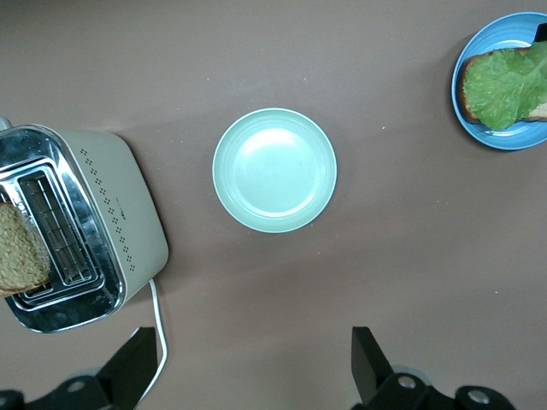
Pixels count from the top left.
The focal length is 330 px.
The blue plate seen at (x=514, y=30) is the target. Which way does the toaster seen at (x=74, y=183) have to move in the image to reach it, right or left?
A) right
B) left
A)

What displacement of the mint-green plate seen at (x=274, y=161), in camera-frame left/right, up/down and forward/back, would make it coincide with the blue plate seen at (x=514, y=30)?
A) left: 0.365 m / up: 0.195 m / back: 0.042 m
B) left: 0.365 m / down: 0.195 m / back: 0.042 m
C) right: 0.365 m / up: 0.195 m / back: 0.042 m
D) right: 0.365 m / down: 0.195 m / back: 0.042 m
C)

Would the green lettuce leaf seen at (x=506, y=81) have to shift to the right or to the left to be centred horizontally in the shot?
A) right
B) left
B)

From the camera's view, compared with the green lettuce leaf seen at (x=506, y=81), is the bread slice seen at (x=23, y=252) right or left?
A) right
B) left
B)

